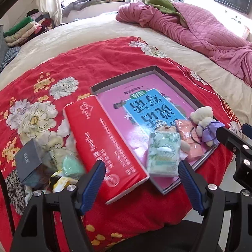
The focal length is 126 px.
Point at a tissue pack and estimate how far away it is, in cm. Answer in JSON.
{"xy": [163, 154], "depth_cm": 19.9}
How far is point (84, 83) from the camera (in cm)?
35.1
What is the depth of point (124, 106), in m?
0.310
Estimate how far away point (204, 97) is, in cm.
36.5
